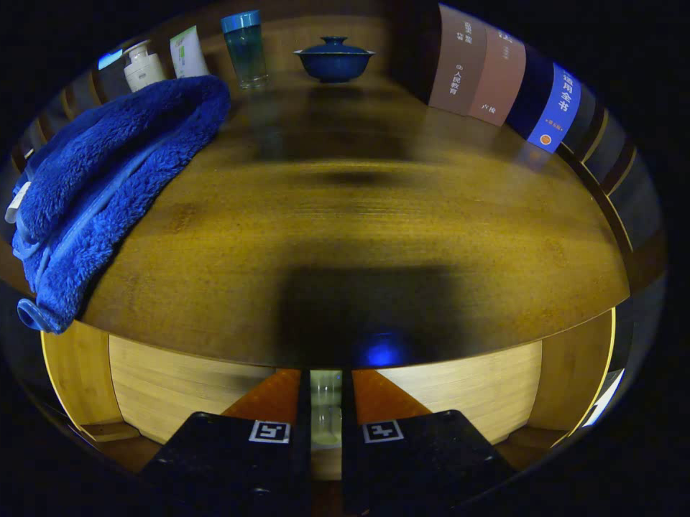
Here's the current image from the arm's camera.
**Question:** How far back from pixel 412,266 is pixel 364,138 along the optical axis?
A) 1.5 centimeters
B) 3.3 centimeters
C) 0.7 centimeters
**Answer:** B

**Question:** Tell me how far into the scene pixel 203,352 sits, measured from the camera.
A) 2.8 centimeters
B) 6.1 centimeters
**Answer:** B

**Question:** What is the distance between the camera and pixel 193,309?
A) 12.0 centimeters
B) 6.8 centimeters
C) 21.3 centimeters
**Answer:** B

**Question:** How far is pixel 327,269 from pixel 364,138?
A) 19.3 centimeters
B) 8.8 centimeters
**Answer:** B

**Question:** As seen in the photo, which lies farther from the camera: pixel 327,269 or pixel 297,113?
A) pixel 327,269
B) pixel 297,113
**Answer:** B

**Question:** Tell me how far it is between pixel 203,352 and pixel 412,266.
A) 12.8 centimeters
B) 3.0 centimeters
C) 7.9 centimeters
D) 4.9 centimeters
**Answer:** C

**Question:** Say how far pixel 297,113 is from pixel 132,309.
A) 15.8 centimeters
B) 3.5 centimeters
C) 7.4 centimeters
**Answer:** A

